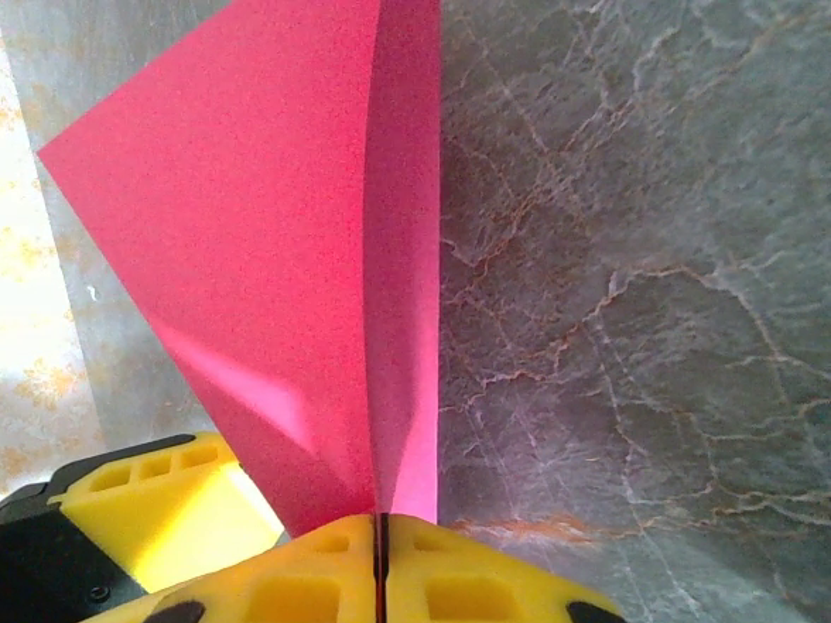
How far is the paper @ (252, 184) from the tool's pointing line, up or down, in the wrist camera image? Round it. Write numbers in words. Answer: up: five centimetres
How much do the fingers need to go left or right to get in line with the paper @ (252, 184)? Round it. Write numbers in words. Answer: left: three centimetres
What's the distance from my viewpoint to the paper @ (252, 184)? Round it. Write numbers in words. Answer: eleven centimetres
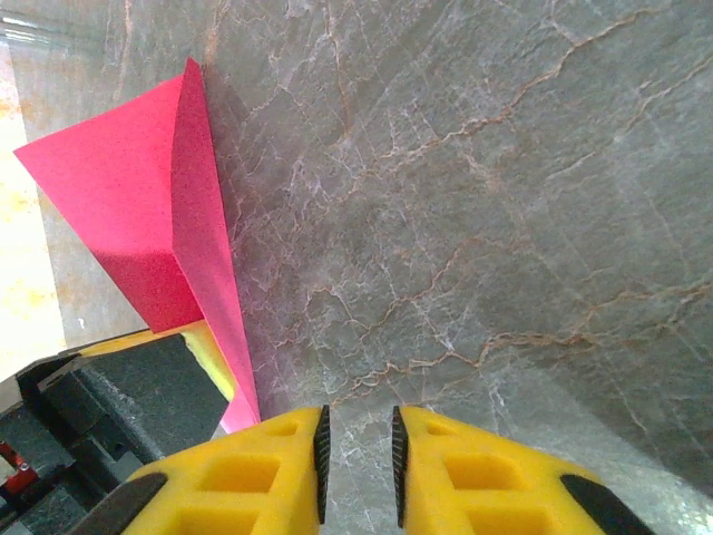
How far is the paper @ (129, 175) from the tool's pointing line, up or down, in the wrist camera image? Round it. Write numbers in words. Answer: up: two centimetres
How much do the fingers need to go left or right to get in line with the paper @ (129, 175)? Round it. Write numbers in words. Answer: left: eleven centimetres
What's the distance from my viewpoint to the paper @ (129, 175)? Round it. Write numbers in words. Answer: twenty centimetres
